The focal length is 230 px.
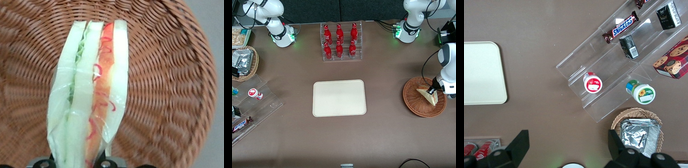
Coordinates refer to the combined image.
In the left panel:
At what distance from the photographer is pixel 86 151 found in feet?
0.410

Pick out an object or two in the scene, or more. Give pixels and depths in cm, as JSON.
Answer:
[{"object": "sandwich", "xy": [89, 99], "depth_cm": 13.8}]

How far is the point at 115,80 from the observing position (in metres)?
0.146

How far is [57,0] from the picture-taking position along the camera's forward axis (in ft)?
0.882

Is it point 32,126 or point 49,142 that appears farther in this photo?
point 32,126

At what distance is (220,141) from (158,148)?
0.316 ft

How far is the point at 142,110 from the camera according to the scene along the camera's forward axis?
11.75 inches

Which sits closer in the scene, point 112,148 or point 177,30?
point 177,30

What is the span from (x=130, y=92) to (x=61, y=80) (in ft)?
0.521

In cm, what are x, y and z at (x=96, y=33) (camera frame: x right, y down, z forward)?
(-1.1, -3.7, 16.4)

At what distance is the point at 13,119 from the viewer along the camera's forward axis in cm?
29.8

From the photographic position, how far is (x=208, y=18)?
0.297 metres

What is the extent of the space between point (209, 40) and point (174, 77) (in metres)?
0.070

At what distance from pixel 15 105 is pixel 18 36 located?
0.089 meters

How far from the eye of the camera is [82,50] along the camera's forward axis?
155 millimetres

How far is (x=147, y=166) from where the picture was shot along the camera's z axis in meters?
0.115

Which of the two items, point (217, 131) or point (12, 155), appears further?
point (217, 131)

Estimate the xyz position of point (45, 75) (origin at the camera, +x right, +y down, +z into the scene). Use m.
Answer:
(-0.086, -0.010, 0.289)
